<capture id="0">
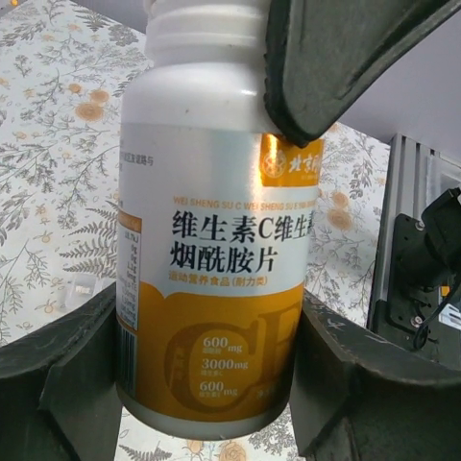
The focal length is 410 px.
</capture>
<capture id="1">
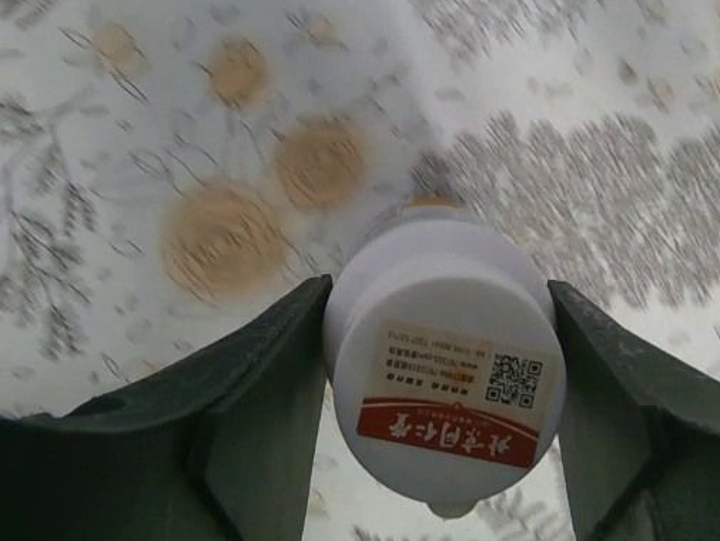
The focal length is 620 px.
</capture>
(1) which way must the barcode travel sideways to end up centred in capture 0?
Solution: right
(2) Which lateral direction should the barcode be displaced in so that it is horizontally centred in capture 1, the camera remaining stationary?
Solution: left
